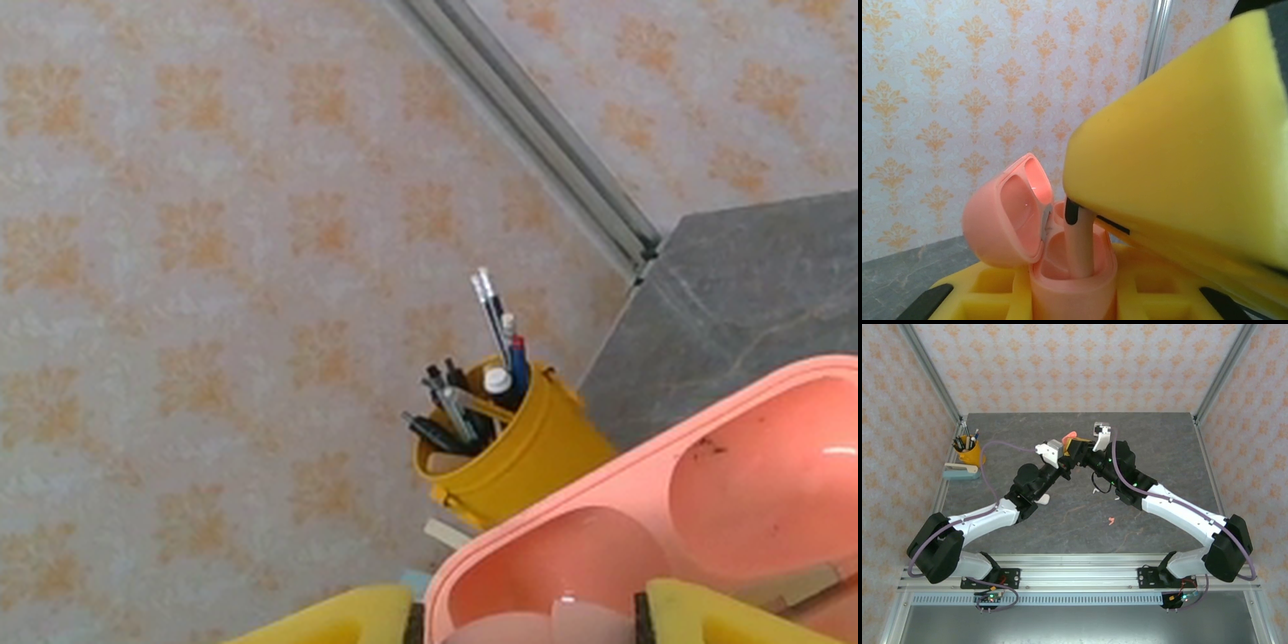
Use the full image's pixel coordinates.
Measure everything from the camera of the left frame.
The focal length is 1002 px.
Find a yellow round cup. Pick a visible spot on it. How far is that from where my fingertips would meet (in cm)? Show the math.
Where the fingertips would meet: at (537, 635), depth ≈ 9.3 cm
Yellow round cup: at (519, 451), depth ≈ 56.7 cm
Ahead = object depth − fingertip depth = 56.7 − 9.3 = 47.4 cm
Right of the fingertips ≈ -0.8 cm
Down from the fingertips ≈ 7.3 cm
Straight-line distance = √(ahead² + right² + down²) = √(47.4² + (-0.8)² + 7.3²) = 48.0 cm
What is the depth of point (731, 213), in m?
0.797
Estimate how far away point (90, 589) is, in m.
0.617
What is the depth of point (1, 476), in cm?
59.2
